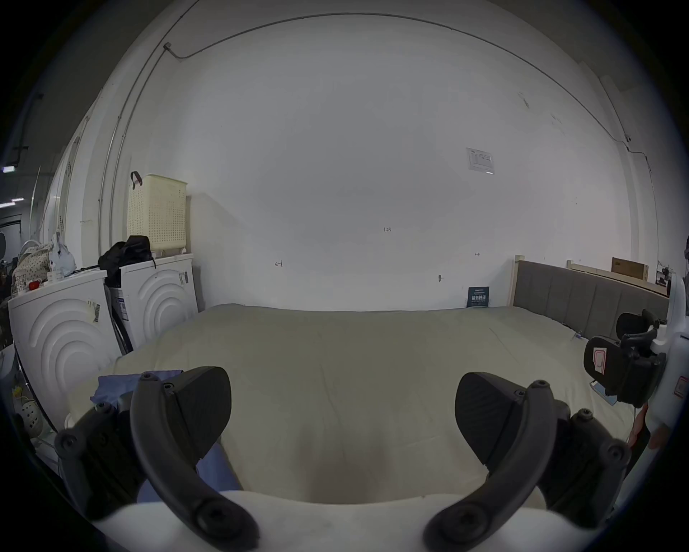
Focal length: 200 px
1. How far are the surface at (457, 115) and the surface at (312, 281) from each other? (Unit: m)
1.495 meters
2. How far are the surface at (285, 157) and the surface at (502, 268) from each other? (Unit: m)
1.574 meters
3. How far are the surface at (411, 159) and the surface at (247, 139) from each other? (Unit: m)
1.046 meters
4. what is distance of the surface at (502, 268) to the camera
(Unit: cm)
111.6 centimeters
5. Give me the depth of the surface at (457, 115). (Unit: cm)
95.5 centimeters
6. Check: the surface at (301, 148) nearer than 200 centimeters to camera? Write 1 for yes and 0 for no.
1
